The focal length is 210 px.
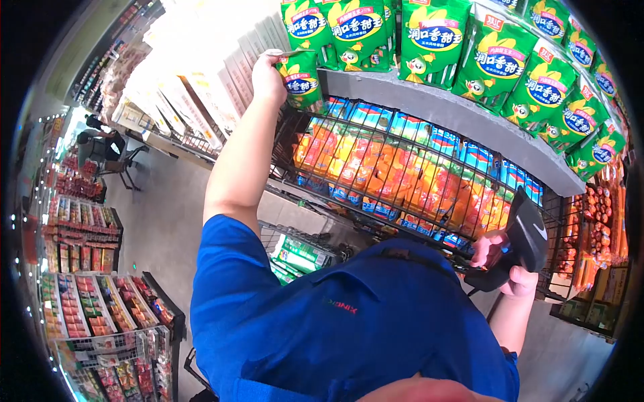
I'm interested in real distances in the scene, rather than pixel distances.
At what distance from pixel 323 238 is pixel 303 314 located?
3.666 ft

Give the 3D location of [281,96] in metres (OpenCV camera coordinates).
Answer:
(-0.079, -0.207, 0.319)

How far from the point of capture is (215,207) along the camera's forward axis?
27.7cm

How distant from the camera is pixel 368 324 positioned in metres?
0.192

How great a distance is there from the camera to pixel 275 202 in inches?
59.54

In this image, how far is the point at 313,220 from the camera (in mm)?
1464

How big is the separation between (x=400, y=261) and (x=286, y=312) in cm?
22.3

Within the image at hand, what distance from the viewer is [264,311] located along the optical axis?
7.03 inches

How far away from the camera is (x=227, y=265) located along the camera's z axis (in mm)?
204

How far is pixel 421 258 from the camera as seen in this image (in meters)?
0.340

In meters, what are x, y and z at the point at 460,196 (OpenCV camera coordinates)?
(0.327, -0.039, 0.421)

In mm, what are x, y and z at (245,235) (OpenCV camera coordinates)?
(-101, 30, 245)

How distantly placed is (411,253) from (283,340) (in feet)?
0.932

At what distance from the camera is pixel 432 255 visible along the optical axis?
13.71 inches

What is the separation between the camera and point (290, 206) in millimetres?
1524
